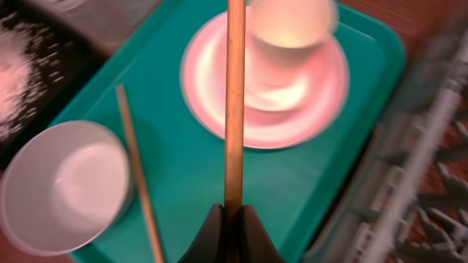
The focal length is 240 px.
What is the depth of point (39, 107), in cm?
29.5
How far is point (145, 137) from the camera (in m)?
0.275
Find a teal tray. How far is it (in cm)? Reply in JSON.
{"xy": [295, 175], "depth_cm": 25.3}
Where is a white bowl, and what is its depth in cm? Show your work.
Position in the image: (66, 191)
Endpoints: (22, 148), (104, 229)
Apparent span = sqrt((104 - 22)**2 + (229 - 148)**2) = 115 px
Actual span ~ 11.2 cm
Distance = focal length * actual span / apparent span = 240 * 11.2 / 115 = 23.4 cm
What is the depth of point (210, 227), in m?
0.073
